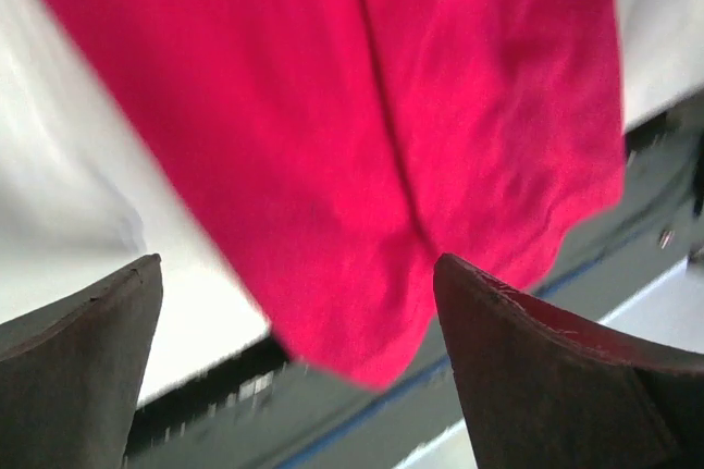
Q: How far in front of the end effector tip, along its axis, is the red cloth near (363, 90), in cm? Leave out the unit.
A: 6.0
Q: Where does the red cloth sit laterally compared with the fingertips, in cm? Leave out the unit. Use signs: + is right.
A: +2.4
